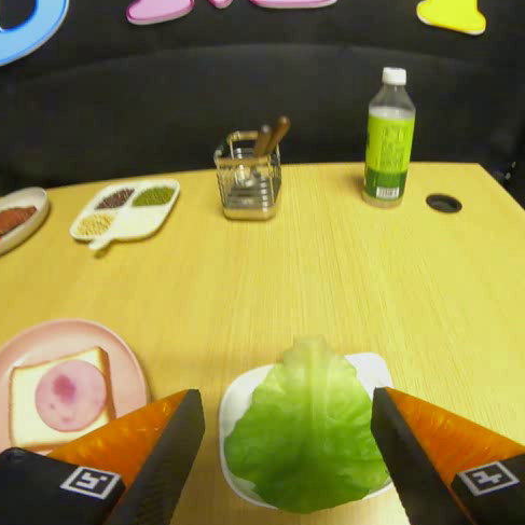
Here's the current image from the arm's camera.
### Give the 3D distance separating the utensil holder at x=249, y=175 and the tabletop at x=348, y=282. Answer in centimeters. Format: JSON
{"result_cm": 20.4}

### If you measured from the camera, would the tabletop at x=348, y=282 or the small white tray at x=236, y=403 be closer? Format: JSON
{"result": "small white tray"}

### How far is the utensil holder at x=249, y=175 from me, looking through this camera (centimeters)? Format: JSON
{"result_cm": 44.4}

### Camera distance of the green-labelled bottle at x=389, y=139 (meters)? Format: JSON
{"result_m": 0.413}

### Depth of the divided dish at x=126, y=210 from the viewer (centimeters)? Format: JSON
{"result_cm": 50.6}

